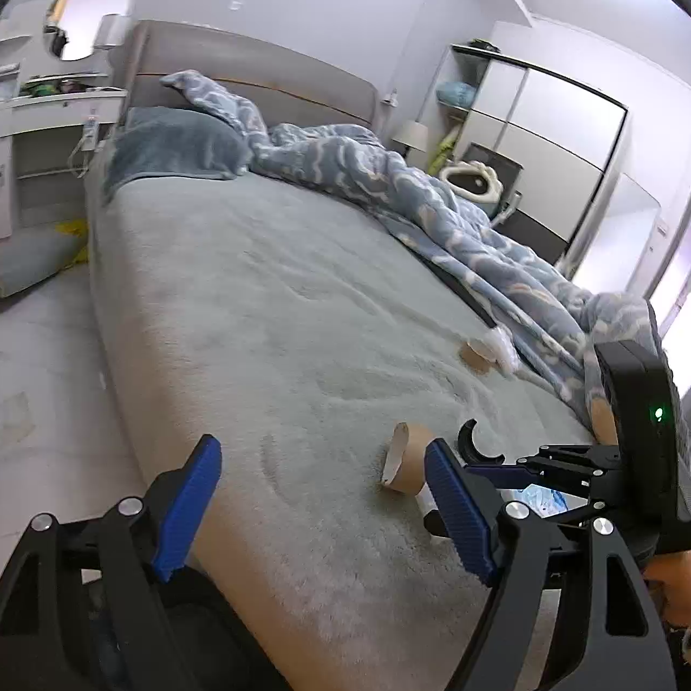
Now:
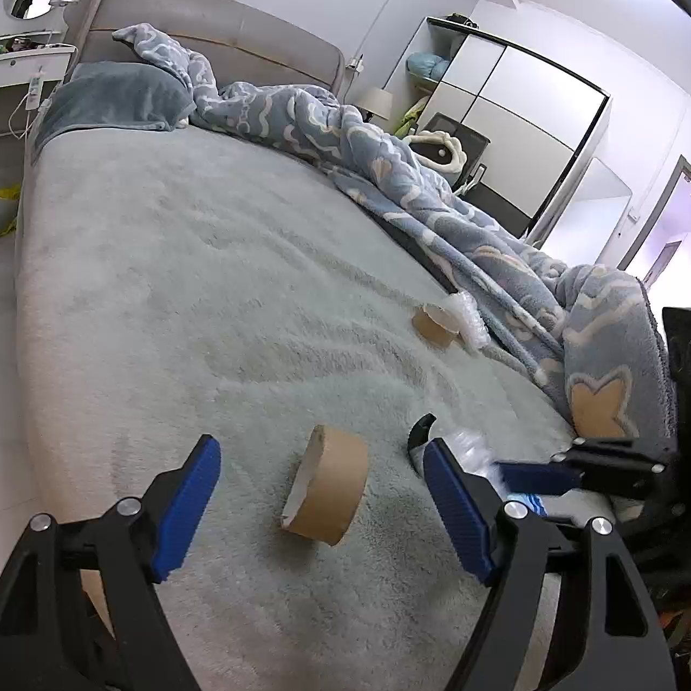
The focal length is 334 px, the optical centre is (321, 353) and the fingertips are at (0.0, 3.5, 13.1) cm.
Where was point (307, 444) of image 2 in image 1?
[392, 437]
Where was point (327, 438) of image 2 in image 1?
[410, 429]
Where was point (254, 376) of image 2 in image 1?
[352, 394]
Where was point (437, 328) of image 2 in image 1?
[478, 358]
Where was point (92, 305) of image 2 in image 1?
[222, 342]
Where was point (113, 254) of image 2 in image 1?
[227, 302]
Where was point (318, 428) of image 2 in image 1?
[400, 424]
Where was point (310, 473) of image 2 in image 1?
[401, 451]
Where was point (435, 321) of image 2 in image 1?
[477, 353]
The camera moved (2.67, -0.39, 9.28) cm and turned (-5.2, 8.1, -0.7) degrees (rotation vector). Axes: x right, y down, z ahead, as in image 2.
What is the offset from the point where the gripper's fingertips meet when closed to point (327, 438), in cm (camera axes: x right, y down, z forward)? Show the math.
Match in image 1: (410, 429)
Lens distortion: small
Without the rotation = (410, 429) rotated by (5.2, -8.1, 0.7) degrees = (359, 397)
Disparity in y = 397 - 438 = -41 px
Pixels from centre = 397 - 353 = 44 px
Depth = (focal length * move down - pixels from centre * move ahead) / disparity = (334 * (-0.39) - 44 * 9.28) / (-41) = (-130.26 - 408.32) / (-41) = -538.58 / (-41) = 13.1 cm
Right of the camera = (x - centre x) * depth / focal length = (327 - 321) * 13.1 / 334 = 0.2 cm
Down from the camera = (y - centre y) * depth / focal length = (438 - 353) * 13.1 / 334 = 3.3 cm
Offset = (right, down, depth) - fingertips = (0.2, 3.3, 13.1) - (0.0, 3.5, 13.1) = (0.2, -0.2, 0.0) cm
Between the fingers? yes
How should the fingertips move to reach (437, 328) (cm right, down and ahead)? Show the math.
Match in image 1: (478, 358)
Lens distortion: too large to triangulate
Estimated depth ~ 31.4 cm
Right of the camera ~ 11.4 cm
Down from the camera ~ -2.5 cm
Offset = (right, down, depth) - fingertips = (11.4, -2.5, 31.4) - (0.0, 3.5, 13.1) = (11.4, -6.0, 18.3) cm
Between the fingers? no
